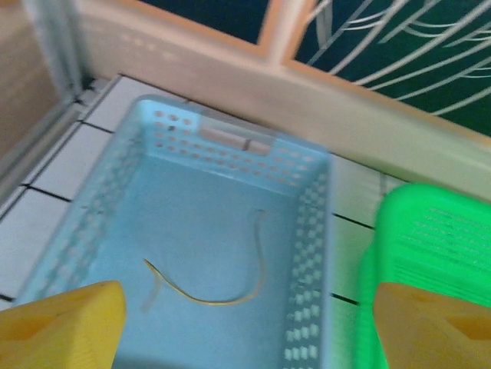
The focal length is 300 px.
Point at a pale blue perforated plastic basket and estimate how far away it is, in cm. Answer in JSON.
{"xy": [230, 150], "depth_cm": 33.3}
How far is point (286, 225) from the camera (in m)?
0.35
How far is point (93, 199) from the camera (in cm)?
25.3
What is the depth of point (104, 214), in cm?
28.2
